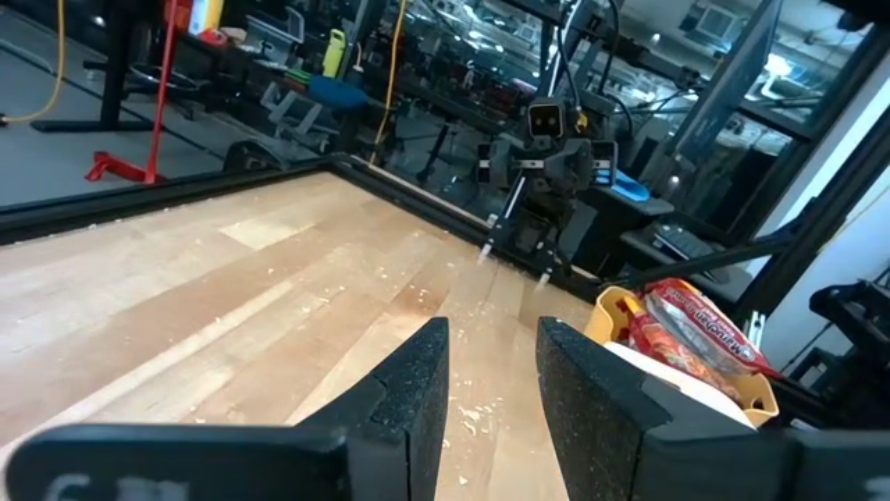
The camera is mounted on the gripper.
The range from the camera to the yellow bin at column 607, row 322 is 19.3 inches.
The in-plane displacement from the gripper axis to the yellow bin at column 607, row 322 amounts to 6.3 inches right and 7.1 inches down.
